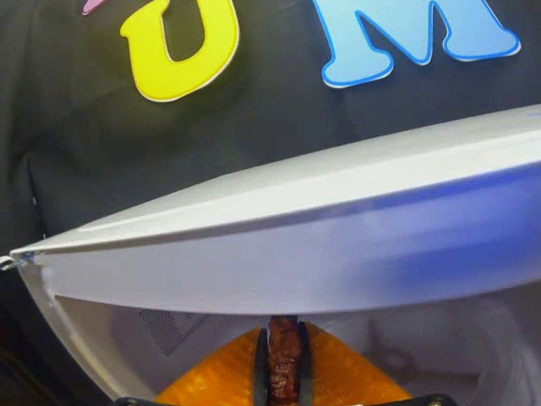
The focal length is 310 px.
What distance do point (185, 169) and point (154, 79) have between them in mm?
225

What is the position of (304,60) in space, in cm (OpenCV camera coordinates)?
(5.1, -25.5, 44.3)

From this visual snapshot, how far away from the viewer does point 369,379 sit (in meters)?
0.090

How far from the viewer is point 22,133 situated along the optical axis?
0.686m

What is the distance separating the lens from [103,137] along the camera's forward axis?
0.613 meters

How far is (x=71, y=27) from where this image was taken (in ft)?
2.056

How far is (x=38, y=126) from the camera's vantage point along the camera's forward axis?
671 millimetres

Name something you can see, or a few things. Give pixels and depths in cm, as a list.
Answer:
- orange plate (345,376): 9.4 cm

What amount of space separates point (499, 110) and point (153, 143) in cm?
59.9

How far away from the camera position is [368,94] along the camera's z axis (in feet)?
1.373

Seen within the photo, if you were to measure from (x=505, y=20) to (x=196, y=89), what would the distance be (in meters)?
0.553

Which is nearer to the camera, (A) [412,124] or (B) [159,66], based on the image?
(A) [412,124]

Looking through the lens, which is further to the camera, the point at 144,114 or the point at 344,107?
the point at 144,114

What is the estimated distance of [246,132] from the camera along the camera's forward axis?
0.502 m

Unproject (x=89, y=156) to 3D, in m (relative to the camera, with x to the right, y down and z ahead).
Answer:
(-0.417, -0.120, 0.631)

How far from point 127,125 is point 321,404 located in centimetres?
65.2

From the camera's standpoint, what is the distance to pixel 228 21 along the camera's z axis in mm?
475

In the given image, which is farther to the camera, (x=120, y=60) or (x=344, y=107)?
(x=120, y=60)
